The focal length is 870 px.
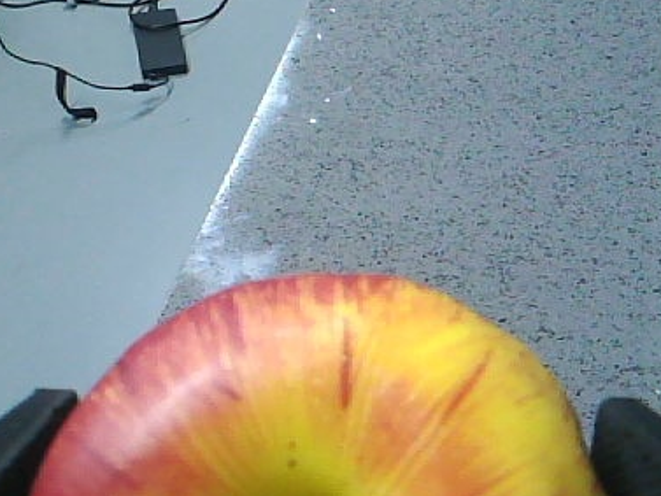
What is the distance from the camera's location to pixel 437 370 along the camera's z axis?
9.8 centimetres

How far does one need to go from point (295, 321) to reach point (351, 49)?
21.26 inches

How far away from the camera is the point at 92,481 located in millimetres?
94

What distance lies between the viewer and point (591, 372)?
450mm

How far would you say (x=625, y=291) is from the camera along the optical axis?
482 millimetres

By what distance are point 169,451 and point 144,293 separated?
1.49 metres

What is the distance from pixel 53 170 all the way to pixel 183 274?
4.381 feet

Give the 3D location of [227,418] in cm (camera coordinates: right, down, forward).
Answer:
(-1.1, 1.9, 9.6)

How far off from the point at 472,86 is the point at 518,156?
72 millimetres

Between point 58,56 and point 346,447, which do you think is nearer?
point 346,447

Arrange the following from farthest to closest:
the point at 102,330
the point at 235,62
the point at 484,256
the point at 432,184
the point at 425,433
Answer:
1. the point at 235,62
2. the point at 102,330
3. the point at 432,184
4. the point at 484,256
5. the point at 425,433

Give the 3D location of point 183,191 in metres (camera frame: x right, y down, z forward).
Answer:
(-0.288, -0.110, 1.695)

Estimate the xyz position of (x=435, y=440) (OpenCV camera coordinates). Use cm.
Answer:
(1.1, 2.1, 9.4)

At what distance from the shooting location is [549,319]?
1.547ft

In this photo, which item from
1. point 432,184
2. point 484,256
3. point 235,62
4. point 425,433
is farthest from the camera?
point 235,62

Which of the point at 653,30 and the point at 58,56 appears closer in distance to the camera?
the point at 653,30

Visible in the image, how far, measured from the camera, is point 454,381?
0.320 ft

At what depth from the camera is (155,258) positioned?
5.238 ft

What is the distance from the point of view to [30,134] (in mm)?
1801

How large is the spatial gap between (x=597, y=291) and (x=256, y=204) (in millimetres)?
206

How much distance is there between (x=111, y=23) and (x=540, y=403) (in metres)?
2.07

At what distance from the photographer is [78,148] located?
69.84 inches

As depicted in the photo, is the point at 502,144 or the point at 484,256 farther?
the point at 502,144
